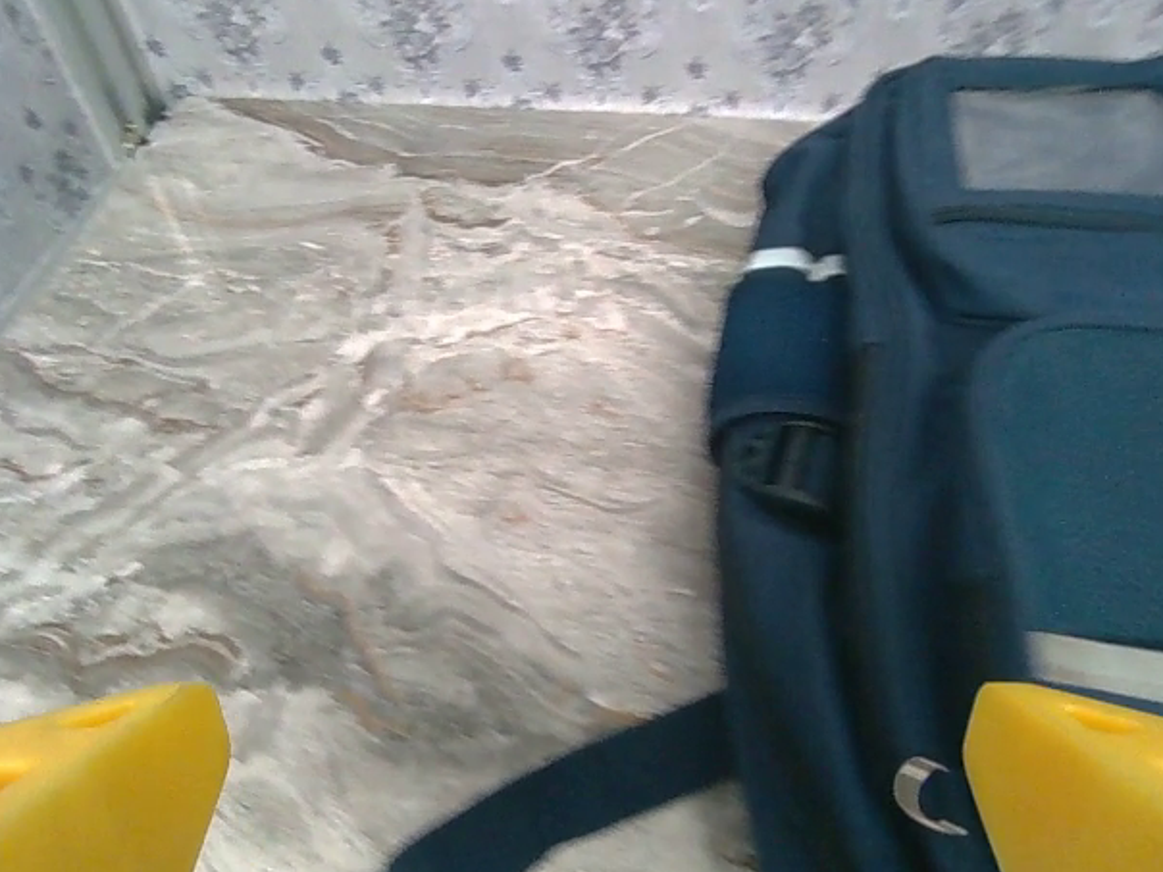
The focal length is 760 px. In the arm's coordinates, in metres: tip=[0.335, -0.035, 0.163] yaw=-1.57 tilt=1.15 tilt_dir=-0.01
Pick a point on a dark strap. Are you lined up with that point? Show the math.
Dark strap: pixel (553, 801)
Spot straight below the gripper: below the picture
Error right in the picture ~ -0.008 m
Error up in the picture ~ 0.029 m
Picture right, in the arm's axes = (cos(yaw), sin(yaw)) = (cos(-1.57), sin(-1.57)) = (0.001, -1.000)
Picture up, in the arm's axes = (-sin(yaw), cos(yaw)) = (1.000, 0.001)
Move = error right * picture right + error up * picture up = -0.008 * (0.001, -1.000) + 0.029 * (1.000, 0.001) = (0.029, 0.008) m
New position = tip + move = (0.335, -0.035) + (0.029, 0.008) = (0.364, -0.027) m
Length of the move = sqrt(0.029**2 + 0.008**2) = 0.030 m
Lined up (within 0.02 m)? 0.030 >= 0.02, so no
